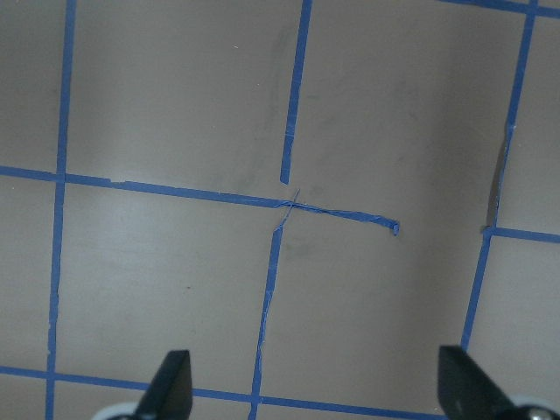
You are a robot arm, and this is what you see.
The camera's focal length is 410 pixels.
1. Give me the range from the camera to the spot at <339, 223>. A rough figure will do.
46 centimeters
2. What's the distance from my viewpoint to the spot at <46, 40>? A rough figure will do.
42 centimeters
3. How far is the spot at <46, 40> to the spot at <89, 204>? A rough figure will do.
18 centimeters
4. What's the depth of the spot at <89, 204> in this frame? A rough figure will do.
45 centimeters
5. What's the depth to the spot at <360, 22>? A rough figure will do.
42 centimeters
